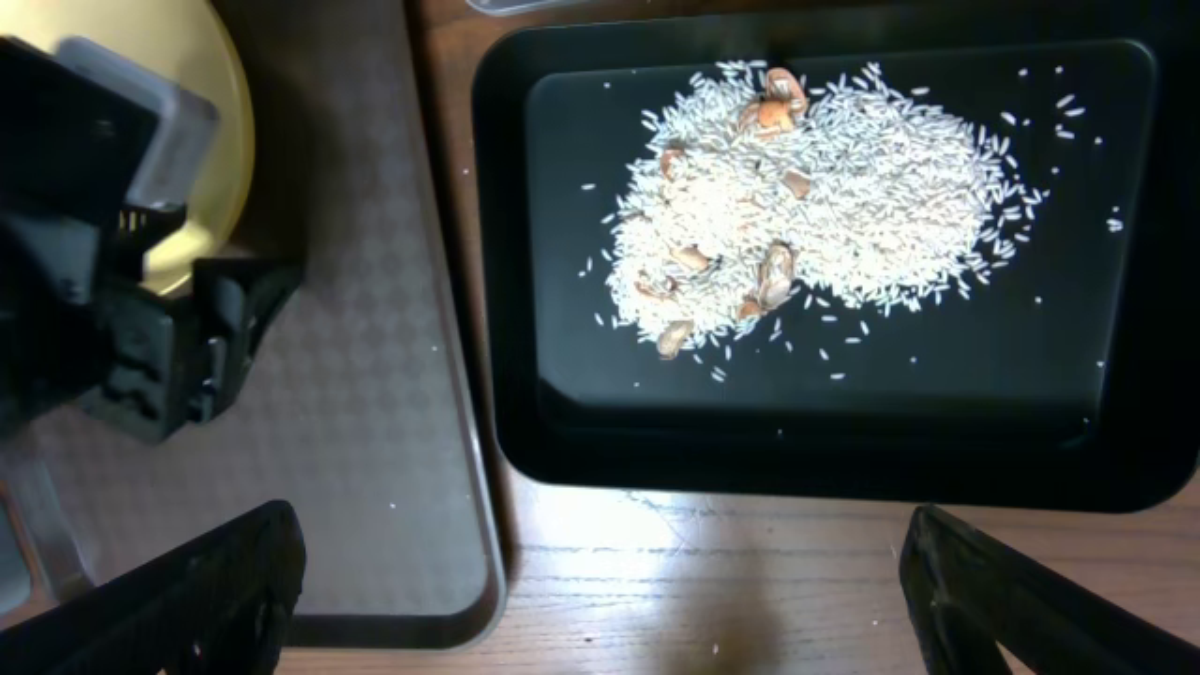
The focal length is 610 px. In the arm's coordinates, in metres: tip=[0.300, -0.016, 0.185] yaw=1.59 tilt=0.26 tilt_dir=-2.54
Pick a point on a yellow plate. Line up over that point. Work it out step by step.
Yellow plate: at (169, 34)
Spot straight below the gripper: (659, 324)
Offset right in the picture ≈ -0.233 m
Offset up in the picture ≈ 0.134 m
Picture right, in the arm's axes = (cos(yaw), sin(yaw)) = (cos(1.59), sin(1.59)) = (-0.019, 1.000)
Picture up, in the arm's axes = (-sin(yaw), cos(yaw)) = (-1.000, -0.019)
Move = offset right * picture right + offset up * picture up = -0.233 * (-0.019, 1.000) + 0.134 * (-1.000, -0.019) = (-0.130, -0.236) m
Goal = tip + move = (0.300, -0.016) + (-0.130, -0.236) = (0.170, -0.252) m
Distance to move = sqrt((-0.130)^2 + (-0.236)^2) = 0.269 m
Already lined up (within 0.02 m)? 0.269 >= 0.02, so no
